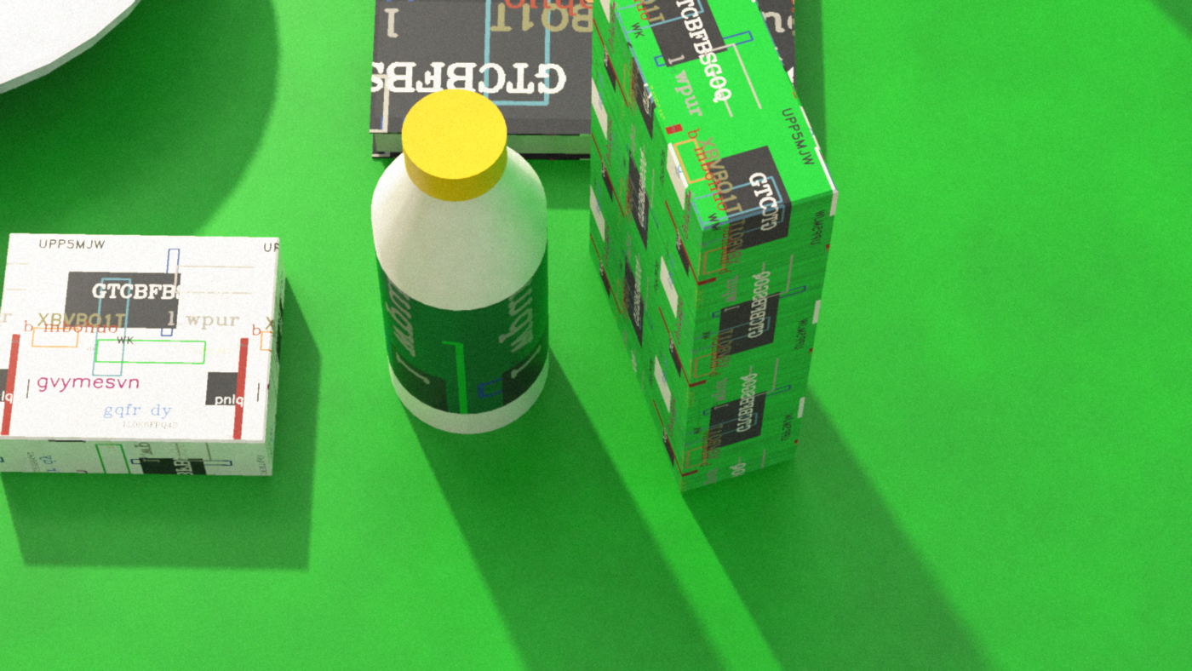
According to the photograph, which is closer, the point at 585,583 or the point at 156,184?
the point at 585,583

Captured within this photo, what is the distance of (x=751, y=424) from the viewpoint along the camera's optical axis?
0.924 m

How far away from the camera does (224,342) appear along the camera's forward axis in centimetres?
94.9

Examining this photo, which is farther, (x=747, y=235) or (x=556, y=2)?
(x=556, y=2)

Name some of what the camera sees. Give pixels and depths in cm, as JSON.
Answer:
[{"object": "bottle", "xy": [462, 267], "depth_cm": 86.9}]

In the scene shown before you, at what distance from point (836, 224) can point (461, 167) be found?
0.654 ft

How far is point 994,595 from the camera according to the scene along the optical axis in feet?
3.082

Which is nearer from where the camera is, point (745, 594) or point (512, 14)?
point (745, 594)

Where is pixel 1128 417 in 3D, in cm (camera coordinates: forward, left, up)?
(96.9, -17.4, -2.7)

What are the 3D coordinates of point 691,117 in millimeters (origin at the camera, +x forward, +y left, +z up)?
(816, -26, 60)

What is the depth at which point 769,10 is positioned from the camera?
1.019 m

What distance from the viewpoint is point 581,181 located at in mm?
1007

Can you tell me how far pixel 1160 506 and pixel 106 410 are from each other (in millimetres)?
339

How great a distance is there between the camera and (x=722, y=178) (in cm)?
80.7

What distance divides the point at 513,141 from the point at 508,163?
14.0cm

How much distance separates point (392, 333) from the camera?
0.926 metres

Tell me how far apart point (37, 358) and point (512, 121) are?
17.8 cm

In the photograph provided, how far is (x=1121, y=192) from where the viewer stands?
39.66 inches
